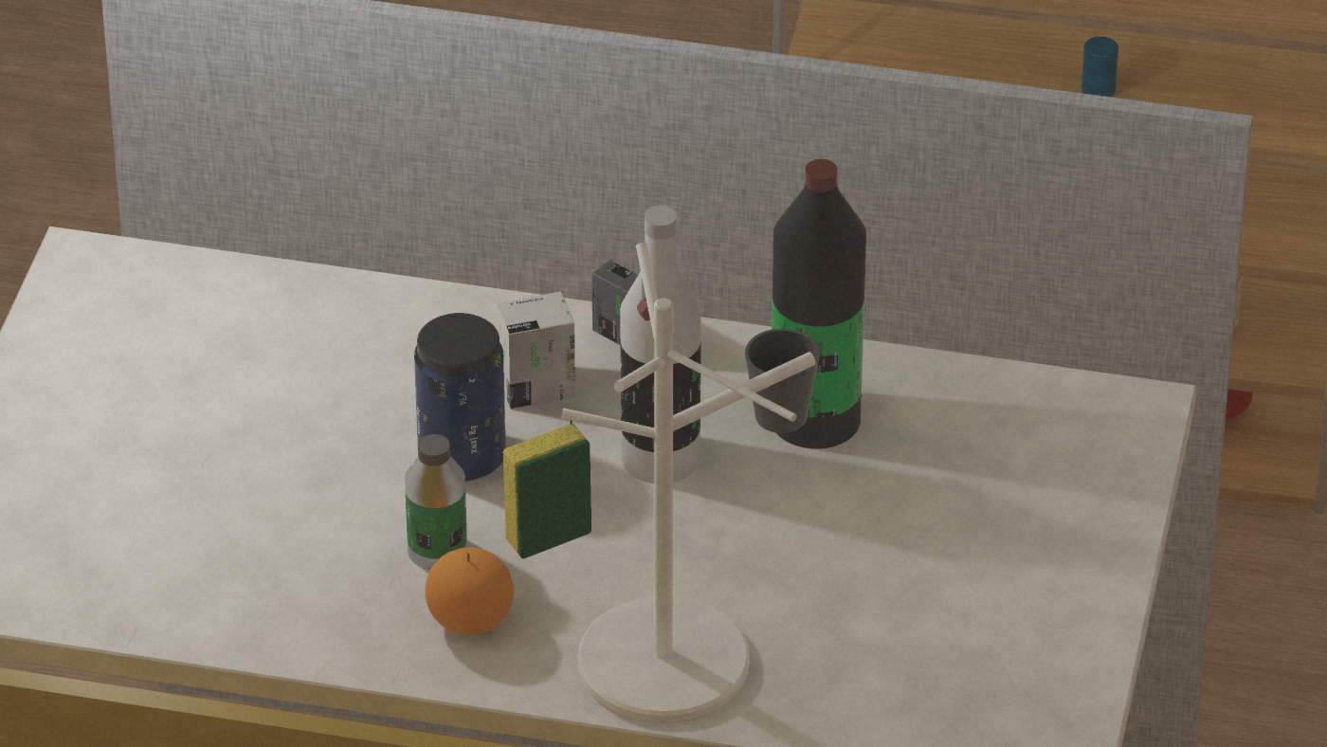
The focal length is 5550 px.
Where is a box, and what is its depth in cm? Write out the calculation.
Position in the image: (536, 349)
Edge pixels: (532, 296), (544, 402)
Span in pixels = √((544 - 532)² + (402 - 296)²) = 107 px
True span ≈ 10.7 cm
Depth = focal length · true span / span in pixels = 5550 · 10.7 / 107 = 555.0 cm
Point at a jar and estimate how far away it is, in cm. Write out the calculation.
Position in the image: (463, 390)
Edge pixels: (457, 313), (461, 467)
Span in pixels = √((461 - 457)² + (467 - 313)²) = 154 px
True span ≈ 14.9 cm
Depth = focal length · true span / span in pixels = 5550 · 14.9 / 154 = 537.0 cm
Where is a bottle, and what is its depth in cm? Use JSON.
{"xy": [643, 353], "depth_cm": 521.3}
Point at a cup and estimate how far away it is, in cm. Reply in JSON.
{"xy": [786, 390], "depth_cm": 499.5}
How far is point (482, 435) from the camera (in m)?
5.281
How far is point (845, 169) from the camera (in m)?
5.663
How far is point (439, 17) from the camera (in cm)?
565.5
